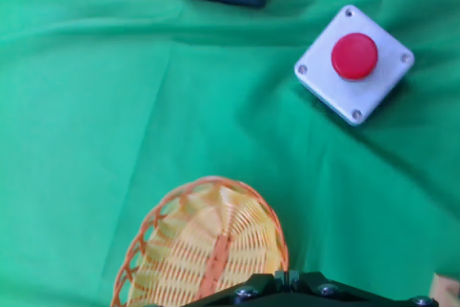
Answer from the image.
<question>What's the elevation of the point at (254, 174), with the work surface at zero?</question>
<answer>0.0 cm</answer>
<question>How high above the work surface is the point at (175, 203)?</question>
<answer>2.8 cm</answer>
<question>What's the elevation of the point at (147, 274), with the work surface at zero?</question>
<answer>1.5 cm</answer>
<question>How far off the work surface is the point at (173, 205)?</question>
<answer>2.8 cm</answer>
